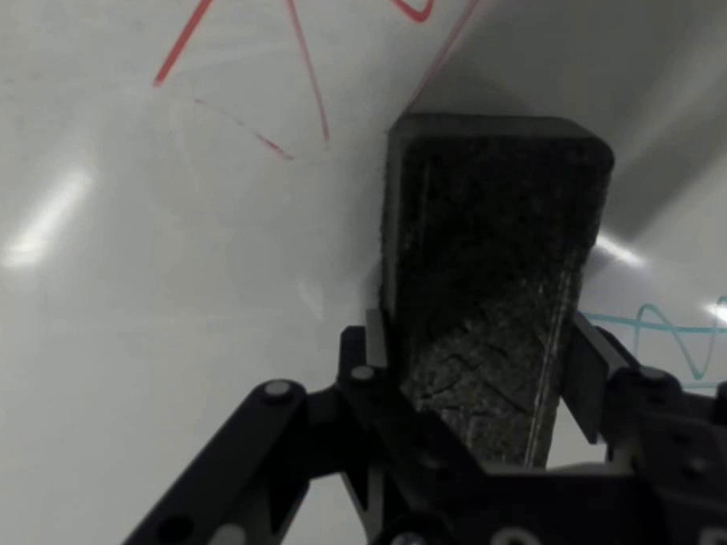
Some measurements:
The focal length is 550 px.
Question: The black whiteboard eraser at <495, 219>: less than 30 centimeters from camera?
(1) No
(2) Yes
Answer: (2)

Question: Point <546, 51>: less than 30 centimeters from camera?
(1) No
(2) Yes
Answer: (2)

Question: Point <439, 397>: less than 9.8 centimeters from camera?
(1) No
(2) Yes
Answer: (1)

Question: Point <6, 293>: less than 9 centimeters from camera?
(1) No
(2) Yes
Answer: (1)

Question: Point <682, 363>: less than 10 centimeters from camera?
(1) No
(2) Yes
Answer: (1)

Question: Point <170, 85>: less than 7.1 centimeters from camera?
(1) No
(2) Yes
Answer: (1)

